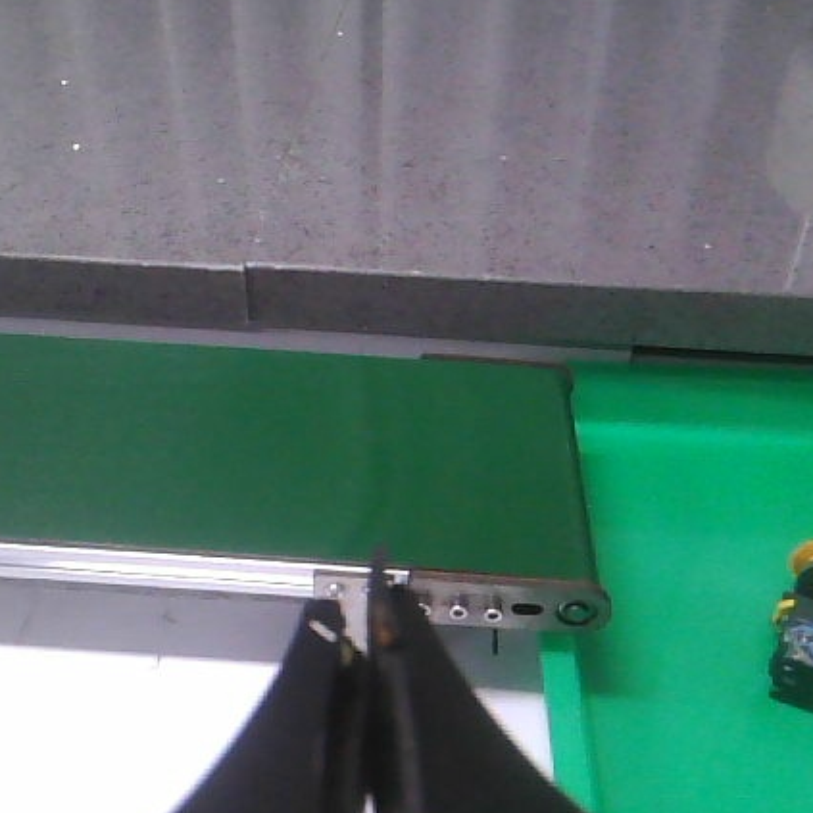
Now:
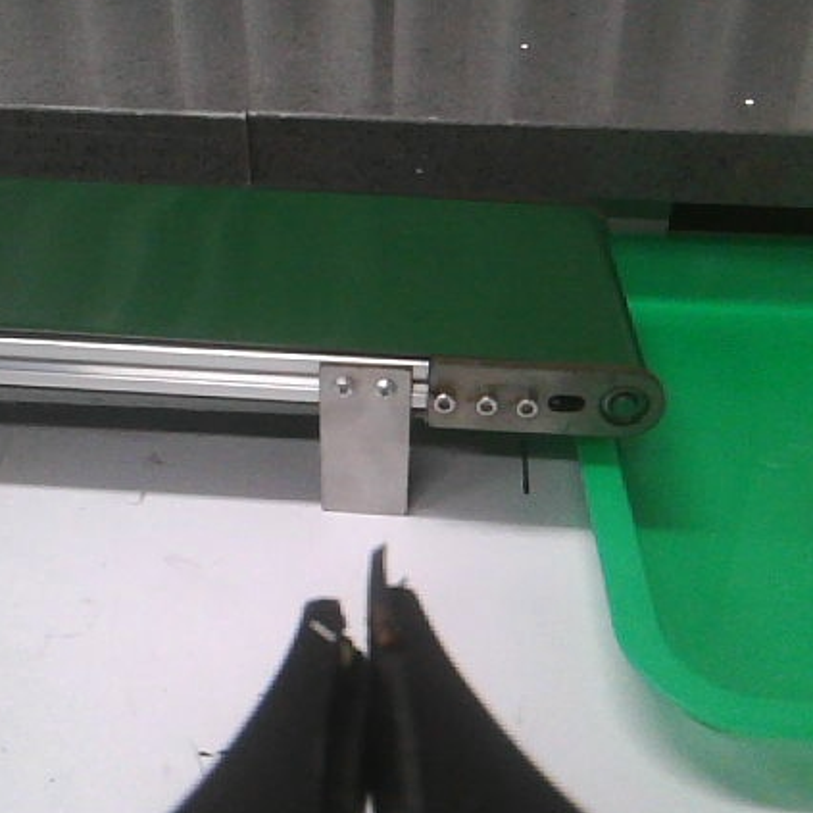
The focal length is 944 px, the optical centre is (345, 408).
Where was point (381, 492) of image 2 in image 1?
hidden
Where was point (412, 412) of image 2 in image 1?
hidden
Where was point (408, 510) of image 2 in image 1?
hidden
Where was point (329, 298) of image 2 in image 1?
[321, 492]
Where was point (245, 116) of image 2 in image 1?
[242, 268]
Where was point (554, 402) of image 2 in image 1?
[516, 608]
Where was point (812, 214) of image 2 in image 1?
[760, 355]
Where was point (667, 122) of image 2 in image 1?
[629, 277]
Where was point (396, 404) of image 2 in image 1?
hidden
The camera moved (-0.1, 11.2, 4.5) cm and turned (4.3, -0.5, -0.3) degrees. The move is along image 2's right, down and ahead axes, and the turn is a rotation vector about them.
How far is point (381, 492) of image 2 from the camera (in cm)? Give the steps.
Same point in image 1: hidden, so can't triangulate
Estimated depth ≈ 36.6 cm
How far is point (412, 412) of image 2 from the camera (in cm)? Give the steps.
Same point in image 1: hidden, so can't triangulate
Estimated depth ≈ 34.9 cm
